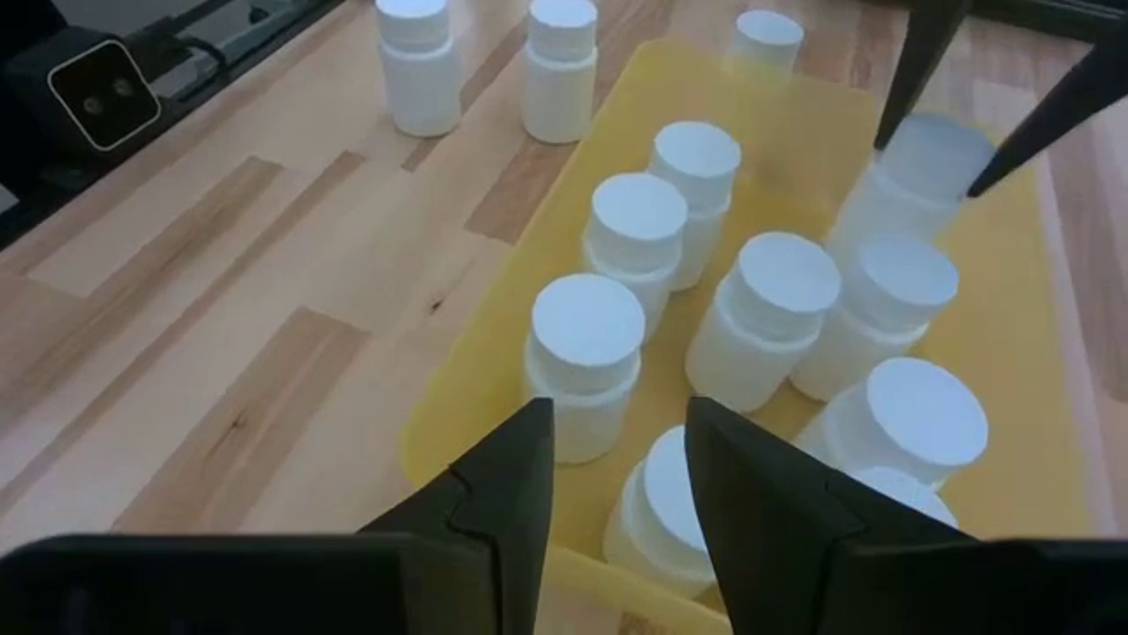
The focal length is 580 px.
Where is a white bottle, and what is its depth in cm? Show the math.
Pixel: (778, 291)
Opposite edges: (713, 297), (809, 345)
Span in pixels = √((809 − 713)² + (345 − 297)²) = 107 px
True span ≈ 3.7 cm
Depth = focal length × true span ÷ span in pixels = 580 × 3.7 ÷ 107 = 20.1 cm
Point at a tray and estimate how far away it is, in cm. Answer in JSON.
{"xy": [801, 122], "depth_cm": 29.3}
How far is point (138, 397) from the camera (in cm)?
22.8
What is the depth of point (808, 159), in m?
0.31
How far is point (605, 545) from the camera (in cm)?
19.3
